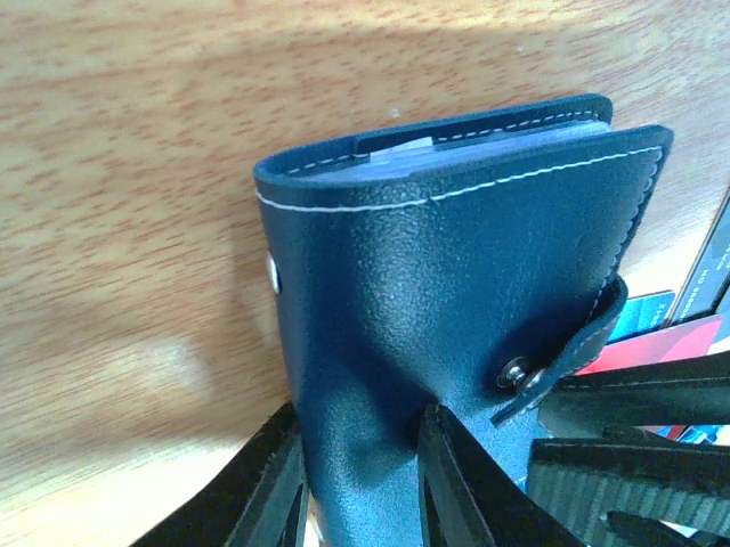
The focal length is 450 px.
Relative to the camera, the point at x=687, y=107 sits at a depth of 10.7 cm.
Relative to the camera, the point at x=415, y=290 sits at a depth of 6.9 cm.
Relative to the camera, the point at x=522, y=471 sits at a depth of 12.1 cm.
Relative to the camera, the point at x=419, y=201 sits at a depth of 6.0 cm.
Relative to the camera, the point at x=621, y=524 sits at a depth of 8.5 cm.
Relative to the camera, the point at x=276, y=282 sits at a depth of 6.6 cm.
